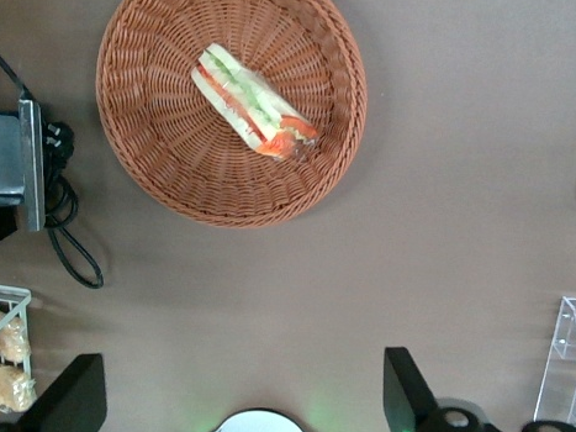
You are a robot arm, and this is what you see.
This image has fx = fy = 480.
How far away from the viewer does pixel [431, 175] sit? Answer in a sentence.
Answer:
I'd say 572 millimetres.
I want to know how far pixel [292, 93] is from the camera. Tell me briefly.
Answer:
Approximately 534 millimetres.
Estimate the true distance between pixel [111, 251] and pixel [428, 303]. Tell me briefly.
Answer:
roughly 433 millimetres
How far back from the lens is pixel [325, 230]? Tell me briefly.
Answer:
About 615 millimetres from the camera.
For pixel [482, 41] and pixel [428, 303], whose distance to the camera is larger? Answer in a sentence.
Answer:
I think pixel [428, 303].
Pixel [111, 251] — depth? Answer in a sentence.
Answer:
The camera is 661 millimetres from pixel [111, 251].
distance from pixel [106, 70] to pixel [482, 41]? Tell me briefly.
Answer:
About 409 millimetres apart.
